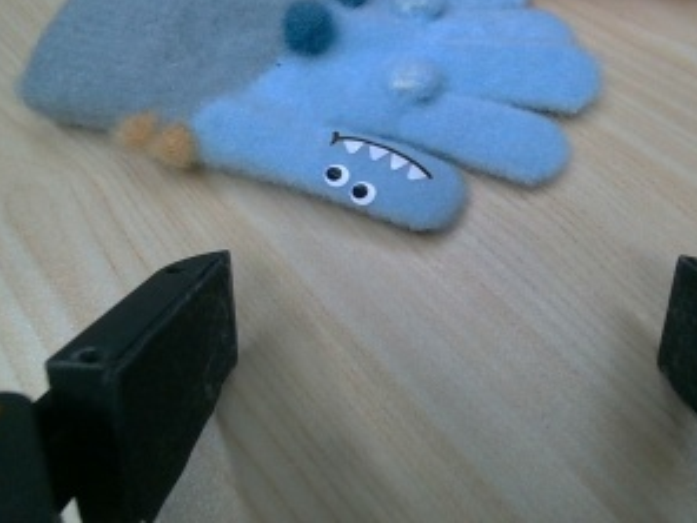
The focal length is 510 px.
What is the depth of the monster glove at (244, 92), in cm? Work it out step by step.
Actual size: about 13.3 cm
Endpoints: (22, 84), (580, 105)
Size in pixels = sqrt((580 - 22)^2 + (105 - 84)^2) = 558 px
Distance from the camera = focal length * actual size / size in pixels = 510 * 13.3 / 558 = 12.2 cm
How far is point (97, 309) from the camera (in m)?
0.105
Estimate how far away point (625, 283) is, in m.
0.109
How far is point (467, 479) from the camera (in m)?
0.091
